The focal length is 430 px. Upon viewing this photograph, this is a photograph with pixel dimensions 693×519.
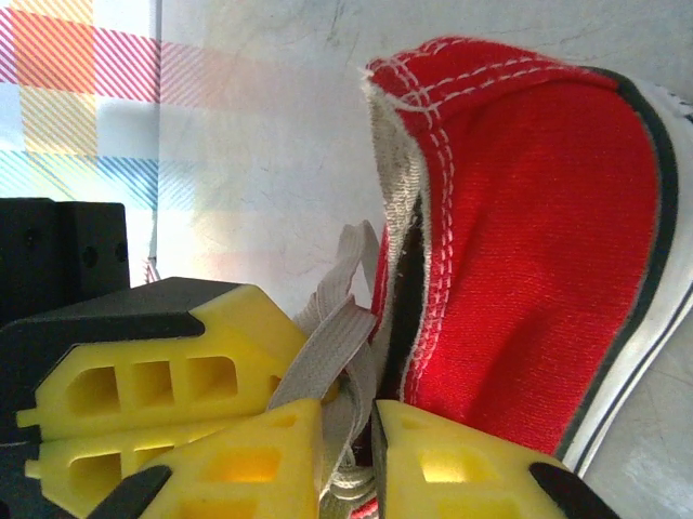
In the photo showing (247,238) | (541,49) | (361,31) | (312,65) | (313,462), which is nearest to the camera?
(313,462)

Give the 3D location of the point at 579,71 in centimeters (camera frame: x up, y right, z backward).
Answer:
(3.5, 4.4, -7.8)

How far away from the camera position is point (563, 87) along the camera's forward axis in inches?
2.93

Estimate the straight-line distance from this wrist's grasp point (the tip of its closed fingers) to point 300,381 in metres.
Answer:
0.014

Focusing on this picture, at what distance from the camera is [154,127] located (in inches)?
25.88

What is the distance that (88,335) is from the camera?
86 millimetres

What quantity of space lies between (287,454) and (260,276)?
0.256 meters

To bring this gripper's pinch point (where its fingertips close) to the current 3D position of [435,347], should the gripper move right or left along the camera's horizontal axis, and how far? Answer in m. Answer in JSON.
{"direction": "right", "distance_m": 0.020}

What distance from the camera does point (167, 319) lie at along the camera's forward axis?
3.48 inches

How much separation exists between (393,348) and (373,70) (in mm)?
64

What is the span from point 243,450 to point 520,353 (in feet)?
0.199

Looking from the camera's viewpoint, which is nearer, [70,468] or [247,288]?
[70,468]

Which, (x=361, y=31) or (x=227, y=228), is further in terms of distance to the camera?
(x=227, y=228)

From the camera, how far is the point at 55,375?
0.282 ft

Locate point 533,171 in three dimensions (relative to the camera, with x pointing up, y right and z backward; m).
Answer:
(0.016, 0.034, -0.075)

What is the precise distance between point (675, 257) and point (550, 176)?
0.100 ft

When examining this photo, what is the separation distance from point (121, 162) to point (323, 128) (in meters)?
0.546

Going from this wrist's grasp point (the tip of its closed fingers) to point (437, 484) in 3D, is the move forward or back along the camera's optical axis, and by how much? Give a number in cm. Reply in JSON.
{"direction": "back", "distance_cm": 3.4}

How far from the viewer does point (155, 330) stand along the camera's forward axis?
88 millimetres

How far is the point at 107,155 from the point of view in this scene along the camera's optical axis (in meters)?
0.642

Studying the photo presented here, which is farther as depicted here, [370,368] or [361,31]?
[361,31]

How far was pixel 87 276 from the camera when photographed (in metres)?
0.127

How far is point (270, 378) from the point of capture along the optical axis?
96 mm

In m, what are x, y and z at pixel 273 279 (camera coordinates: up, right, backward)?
(-0.013, -0.048, -0.298)

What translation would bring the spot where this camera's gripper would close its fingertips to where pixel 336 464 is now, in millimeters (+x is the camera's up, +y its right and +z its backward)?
(-12, -3, -4)

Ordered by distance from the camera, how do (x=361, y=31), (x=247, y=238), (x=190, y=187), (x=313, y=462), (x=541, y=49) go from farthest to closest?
(x=190, y=187) > (x=247, y=238) > (x=361, y=31) > (x=541, y=49) > (x=313, y=462)

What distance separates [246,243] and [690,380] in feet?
0.946
